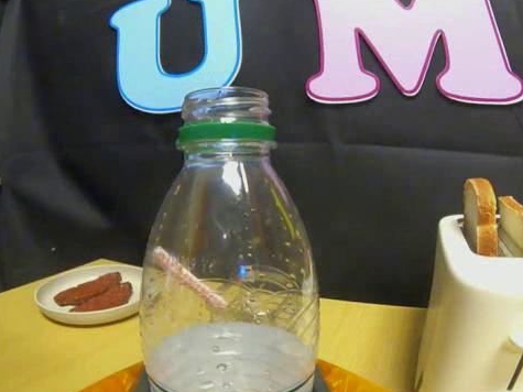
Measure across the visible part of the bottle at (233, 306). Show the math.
Physical size ≈ 5.4 cm
Edge pixels: (140, 303), (317, 309)
Apparent size = √((317 - 140)² + (309 - 303)²) = 177 px
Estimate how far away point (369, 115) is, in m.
0.481
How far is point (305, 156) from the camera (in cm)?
53.9
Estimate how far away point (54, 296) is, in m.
0.509
